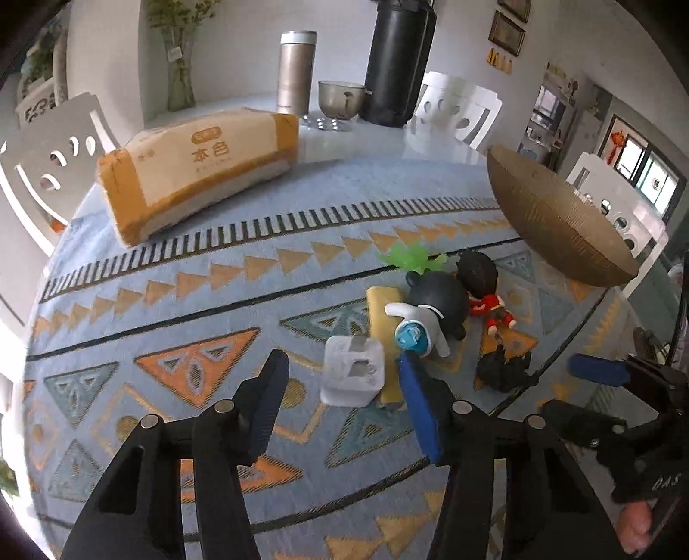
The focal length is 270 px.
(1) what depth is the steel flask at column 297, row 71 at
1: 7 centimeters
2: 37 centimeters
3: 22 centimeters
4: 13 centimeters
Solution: 2
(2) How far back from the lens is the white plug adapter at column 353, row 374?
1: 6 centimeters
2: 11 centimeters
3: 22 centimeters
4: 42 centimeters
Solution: 2
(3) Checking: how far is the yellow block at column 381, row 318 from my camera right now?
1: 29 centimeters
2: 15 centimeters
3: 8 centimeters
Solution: 2
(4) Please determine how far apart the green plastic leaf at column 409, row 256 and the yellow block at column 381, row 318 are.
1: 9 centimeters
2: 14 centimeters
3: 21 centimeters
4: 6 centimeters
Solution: 4
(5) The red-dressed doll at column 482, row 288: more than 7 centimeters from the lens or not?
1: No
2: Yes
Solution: 2
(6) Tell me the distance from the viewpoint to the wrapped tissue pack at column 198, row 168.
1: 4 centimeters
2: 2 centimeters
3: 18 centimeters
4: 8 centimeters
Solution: 3
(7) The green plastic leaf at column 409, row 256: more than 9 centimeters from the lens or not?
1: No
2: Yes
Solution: 2
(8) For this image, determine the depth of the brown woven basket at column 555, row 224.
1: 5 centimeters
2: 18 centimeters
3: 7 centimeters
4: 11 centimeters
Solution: 2
